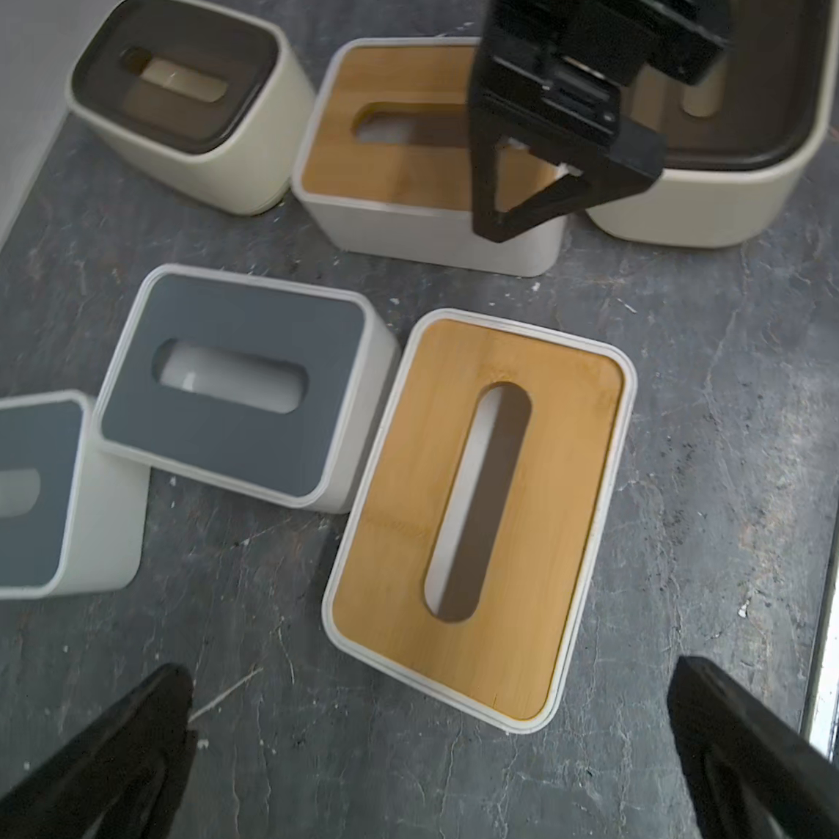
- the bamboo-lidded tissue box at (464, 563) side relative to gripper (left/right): Right
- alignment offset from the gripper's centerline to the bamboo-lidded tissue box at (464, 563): 1.7 cm to the right; 8.3 cm down
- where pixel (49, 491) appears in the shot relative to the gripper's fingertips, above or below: Above
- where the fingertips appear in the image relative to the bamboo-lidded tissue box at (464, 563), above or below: Below
